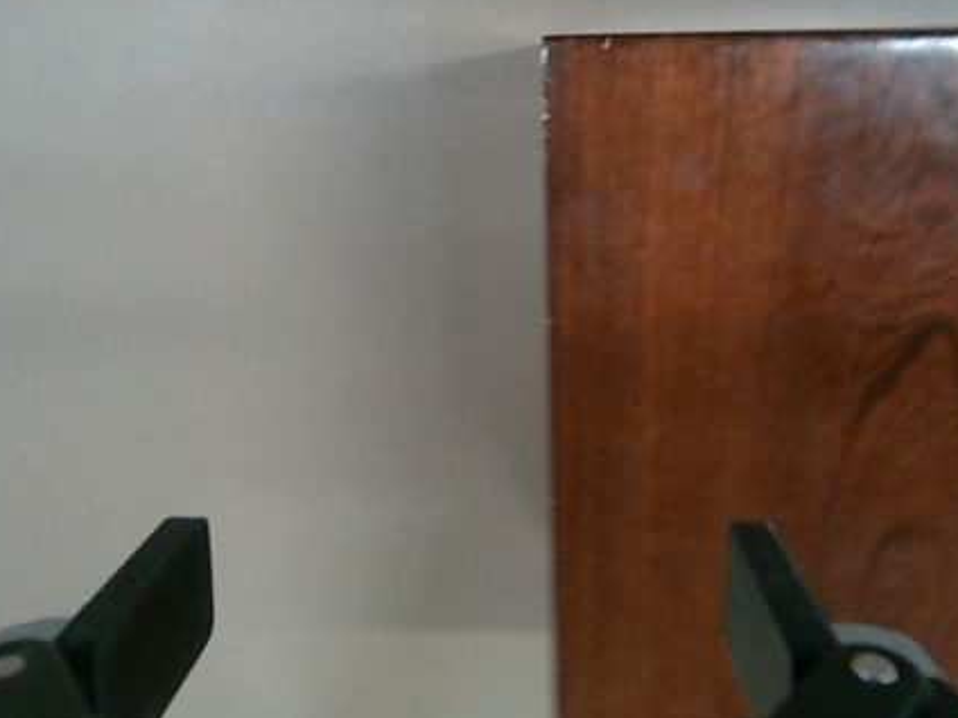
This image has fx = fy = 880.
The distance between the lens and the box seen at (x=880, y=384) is 35.7 centimetres.
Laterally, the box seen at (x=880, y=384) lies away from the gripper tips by 15.6 centimetres to the right.
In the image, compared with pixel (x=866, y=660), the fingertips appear higher.
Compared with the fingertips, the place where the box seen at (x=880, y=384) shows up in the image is higher.
